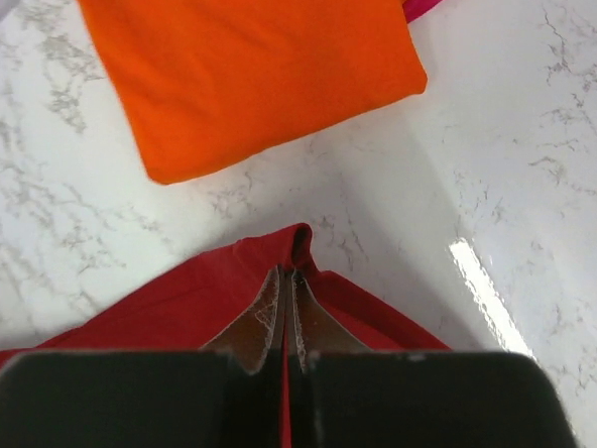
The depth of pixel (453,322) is 10.4 inches.
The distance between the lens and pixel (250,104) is 9.9 inches.
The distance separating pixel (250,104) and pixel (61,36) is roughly 8.6 inches.
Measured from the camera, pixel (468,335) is 10.3 inches away.
